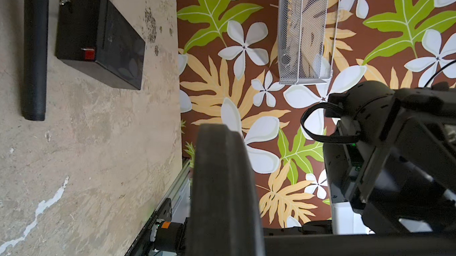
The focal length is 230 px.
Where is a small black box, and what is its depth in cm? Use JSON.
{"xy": [100, 46], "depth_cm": 24.3}
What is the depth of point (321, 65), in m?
0.625
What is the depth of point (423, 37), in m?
0.574
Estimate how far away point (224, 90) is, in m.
0.691
